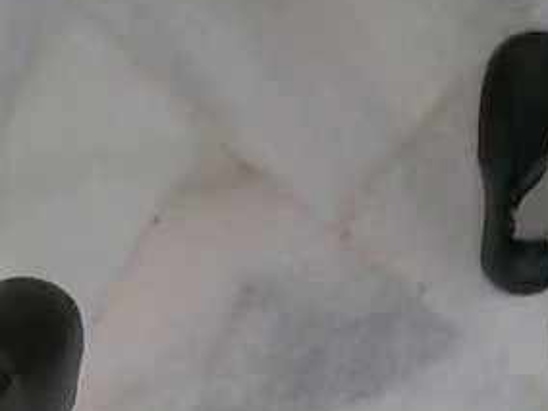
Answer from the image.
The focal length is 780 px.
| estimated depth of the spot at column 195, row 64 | 597 millimeters. |
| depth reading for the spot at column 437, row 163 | 591 millimeters. |
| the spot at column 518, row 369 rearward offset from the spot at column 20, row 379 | 527 millimeters. |
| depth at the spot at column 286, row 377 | 616 millimeters. |
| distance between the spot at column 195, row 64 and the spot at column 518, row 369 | 342 millimeters. |
